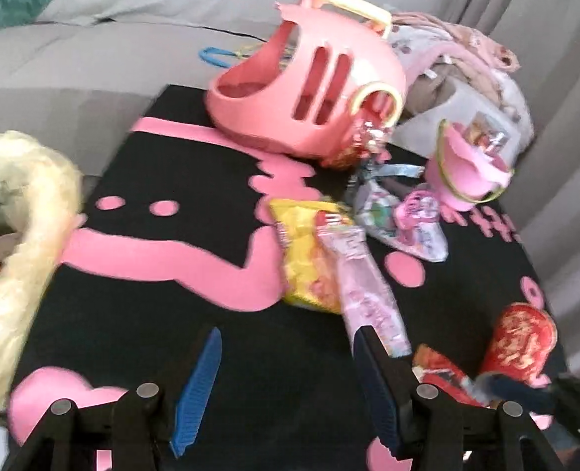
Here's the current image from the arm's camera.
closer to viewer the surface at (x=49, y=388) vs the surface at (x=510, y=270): the surface at (x=49, y=388)
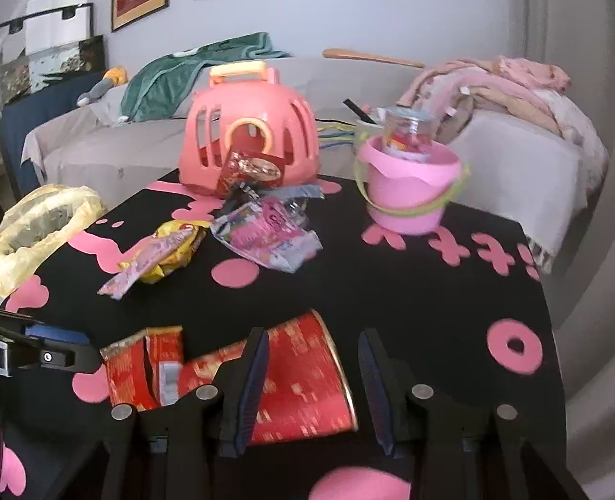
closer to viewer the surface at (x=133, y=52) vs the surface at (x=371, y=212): the surface at (x=371, y=212)
